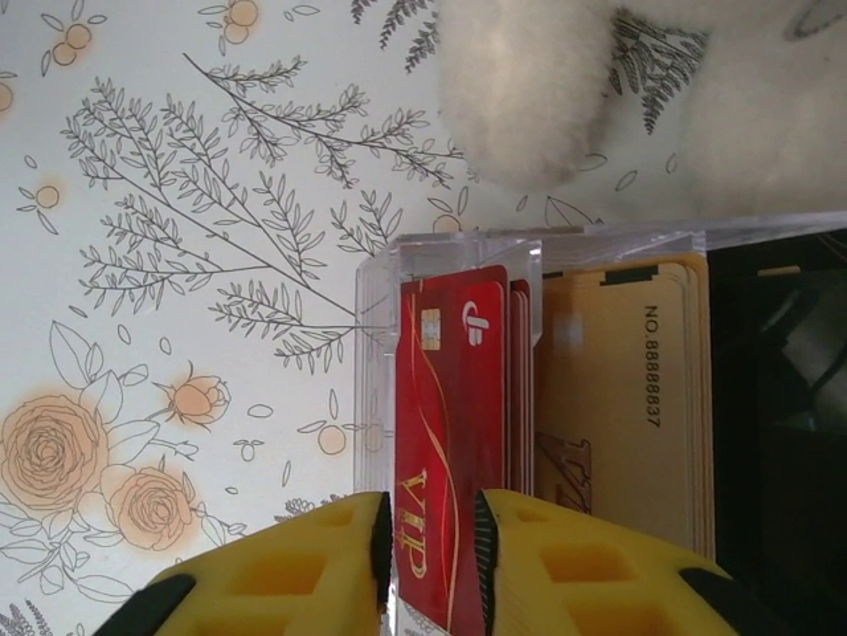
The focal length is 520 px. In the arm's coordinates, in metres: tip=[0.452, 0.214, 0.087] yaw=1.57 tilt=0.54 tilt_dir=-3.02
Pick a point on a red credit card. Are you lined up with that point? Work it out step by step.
Red credit card: pixel (450, 399)
Spot straight below the gripper: (441, 476)
Gap right in the image ≈ 0.002 m
Gap up in the image ≈ 0.019 m
Image right, in the arm's axes = (cos(yaw), sin(yaw)) = (cos(1.57), sin(1.57)) = (0.001, 1.000)
Image up, in the arm's axes = (-sin(yaw), cos(yaw)) = (-1.000, 0.001)
Move = gap right × image right + gap up × image up = 0.002 × (0.001, 1.000) + 0.019 × (-1.000, 0.001) = (-0.019, 0.002) m
New position = tip + move = (0.452, 0.214) + (-0.019, 0.002) = (0.433, 0.216) m
Distance to move = √((-0.019)² + 0.002²) = 0.019 m
Lined up (within 0.02 m)? 0.019 < 0.02, so yes
